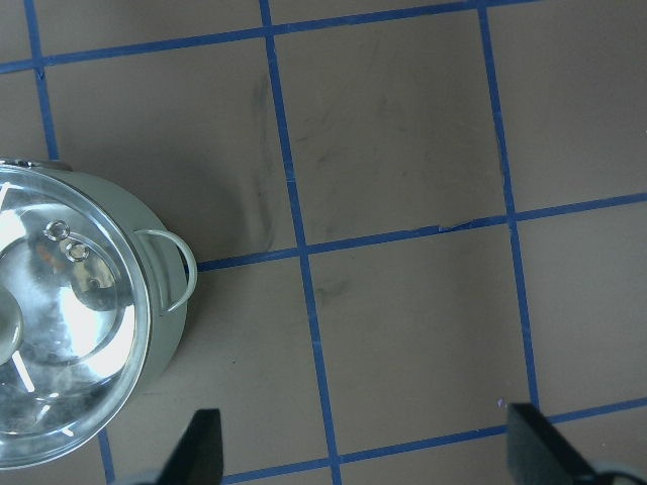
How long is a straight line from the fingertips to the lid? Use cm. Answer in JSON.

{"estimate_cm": 35.1}

